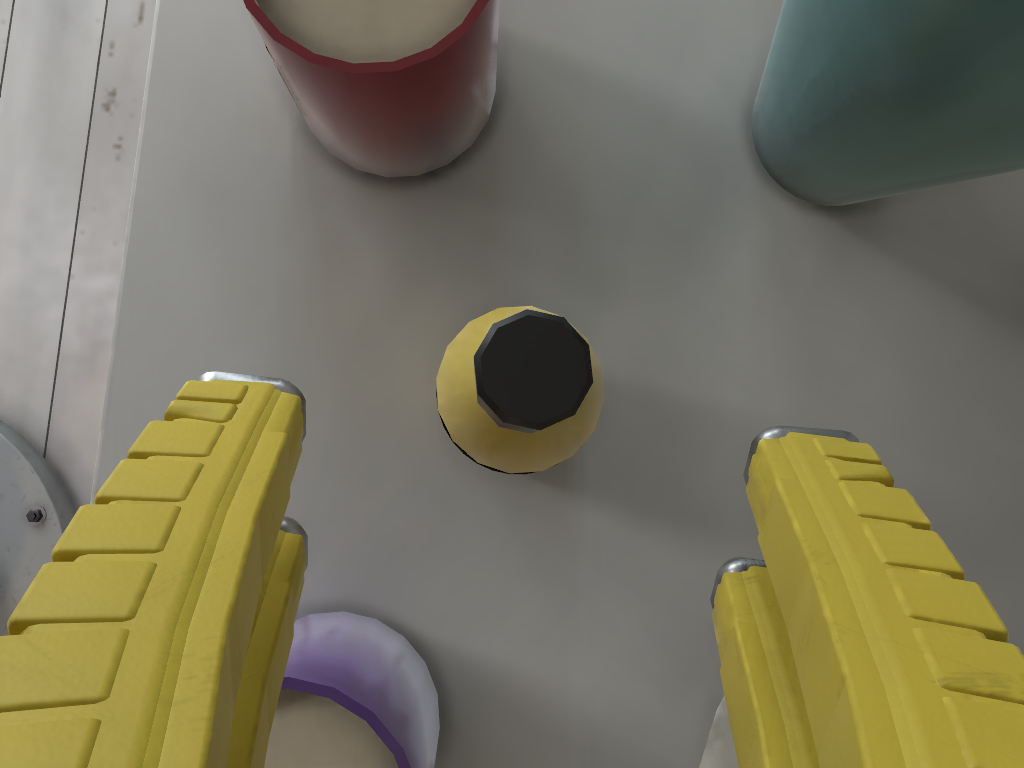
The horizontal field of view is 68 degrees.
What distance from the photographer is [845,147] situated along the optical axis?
239 millimetres

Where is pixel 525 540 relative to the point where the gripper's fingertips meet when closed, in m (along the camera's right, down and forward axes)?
(0.004, 0.037, 0.153)

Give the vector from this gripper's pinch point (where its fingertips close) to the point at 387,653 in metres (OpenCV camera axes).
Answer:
(-0.044, 0.067, 0.114)

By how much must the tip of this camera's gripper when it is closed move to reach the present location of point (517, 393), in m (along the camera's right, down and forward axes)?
(0.000, -0.023, 0.017)

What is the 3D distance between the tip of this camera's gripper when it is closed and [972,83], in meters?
0.145

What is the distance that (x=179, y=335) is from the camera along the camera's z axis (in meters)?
0.299

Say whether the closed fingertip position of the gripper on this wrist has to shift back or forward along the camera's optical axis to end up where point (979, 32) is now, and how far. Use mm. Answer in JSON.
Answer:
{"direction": "forward", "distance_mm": 20}

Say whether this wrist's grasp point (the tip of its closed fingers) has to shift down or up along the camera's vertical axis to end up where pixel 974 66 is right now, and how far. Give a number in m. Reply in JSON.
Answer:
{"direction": "up", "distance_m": 0.096}

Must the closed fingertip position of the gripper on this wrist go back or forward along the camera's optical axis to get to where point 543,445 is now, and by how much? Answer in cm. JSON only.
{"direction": "forward", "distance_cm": 6.0}

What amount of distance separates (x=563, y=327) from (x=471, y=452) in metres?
0.062

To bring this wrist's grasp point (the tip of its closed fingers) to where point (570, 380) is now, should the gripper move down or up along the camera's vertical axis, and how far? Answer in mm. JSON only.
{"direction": "up", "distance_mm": 25}

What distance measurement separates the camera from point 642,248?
310 millimetres

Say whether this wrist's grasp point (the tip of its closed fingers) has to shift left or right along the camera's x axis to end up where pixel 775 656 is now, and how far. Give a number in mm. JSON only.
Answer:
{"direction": "right", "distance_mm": 43}

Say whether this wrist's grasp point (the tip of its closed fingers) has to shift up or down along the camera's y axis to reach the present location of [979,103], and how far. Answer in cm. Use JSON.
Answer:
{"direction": "up", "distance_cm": 9.1}

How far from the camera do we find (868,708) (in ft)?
0.265

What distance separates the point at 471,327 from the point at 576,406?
60mm

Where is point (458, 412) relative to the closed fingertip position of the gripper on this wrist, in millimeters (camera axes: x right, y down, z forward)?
(-16, -17, 62)

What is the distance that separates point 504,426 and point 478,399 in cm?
1.1

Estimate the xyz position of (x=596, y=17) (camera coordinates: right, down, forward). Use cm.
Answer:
(3.5, -15.3, 31.8)

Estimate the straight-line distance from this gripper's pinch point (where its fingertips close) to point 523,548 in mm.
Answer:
158
